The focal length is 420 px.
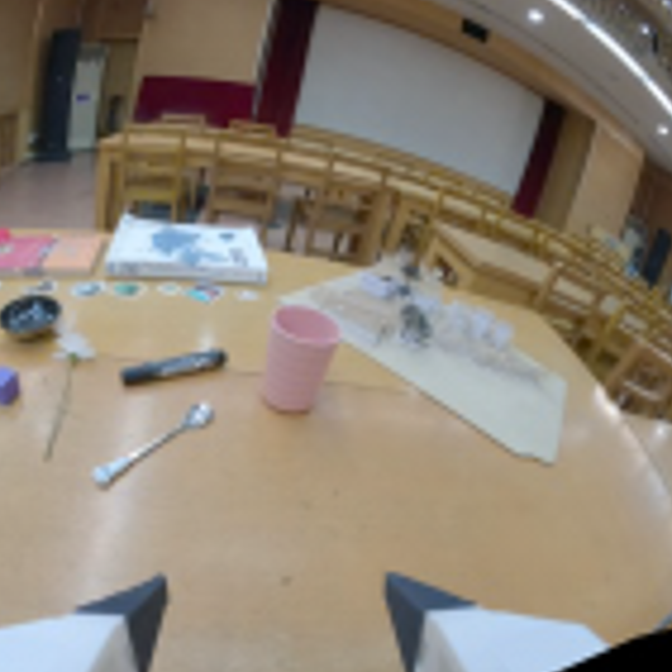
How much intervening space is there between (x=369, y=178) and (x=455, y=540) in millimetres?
2305

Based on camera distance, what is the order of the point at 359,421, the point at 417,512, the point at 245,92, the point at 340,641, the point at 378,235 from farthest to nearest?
1. the point at 245,92
2. the point at 378,235
3. the point at 359,421
4. the point at 417,512
5. the point at 340,641

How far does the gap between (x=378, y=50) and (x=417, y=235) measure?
3571 millimetres

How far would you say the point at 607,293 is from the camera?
1510mm

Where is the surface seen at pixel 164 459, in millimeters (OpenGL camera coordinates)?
(-169, -122, -376)

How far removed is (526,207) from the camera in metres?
5.91

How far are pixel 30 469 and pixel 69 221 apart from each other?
10.360ft

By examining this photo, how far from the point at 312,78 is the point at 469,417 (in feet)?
17.75

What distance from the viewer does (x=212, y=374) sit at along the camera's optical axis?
509mm

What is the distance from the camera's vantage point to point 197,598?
0.888ft

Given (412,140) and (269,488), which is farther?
(412,140)

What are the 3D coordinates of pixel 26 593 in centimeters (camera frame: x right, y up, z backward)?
(-23.6, -19.9, -21.0)

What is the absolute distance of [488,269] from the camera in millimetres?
1526

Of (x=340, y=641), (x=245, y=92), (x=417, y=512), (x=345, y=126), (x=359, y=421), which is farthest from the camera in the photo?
(x=345, y=126)

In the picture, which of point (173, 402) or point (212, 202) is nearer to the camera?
point (173, 402)

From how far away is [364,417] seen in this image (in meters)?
0.53

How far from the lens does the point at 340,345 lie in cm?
65.8

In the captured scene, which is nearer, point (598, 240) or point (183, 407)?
point (183, 407)

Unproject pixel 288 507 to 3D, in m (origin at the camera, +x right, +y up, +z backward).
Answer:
(-0.043, -0.166, -0.378)

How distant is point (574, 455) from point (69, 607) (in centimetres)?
73.1

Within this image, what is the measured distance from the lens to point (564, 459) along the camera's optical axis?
588 mm

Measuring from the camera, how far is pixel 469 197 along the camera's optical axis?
8.823ft

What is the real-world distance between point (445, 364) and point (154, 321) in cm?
47.8
